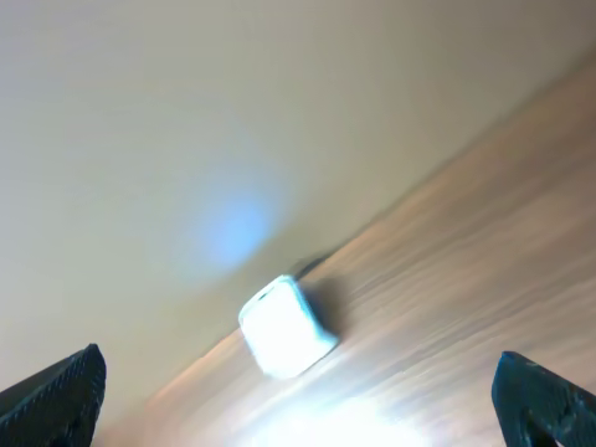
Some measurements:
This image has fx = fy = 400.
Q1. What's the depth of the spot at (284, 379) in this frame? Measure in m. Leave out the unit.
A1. 0.667

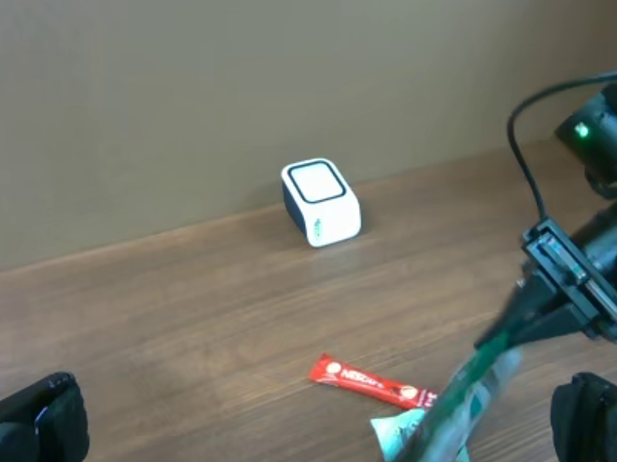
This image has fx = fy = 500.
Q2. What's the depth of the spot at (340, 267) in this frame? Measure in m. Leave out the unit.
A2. 0.695

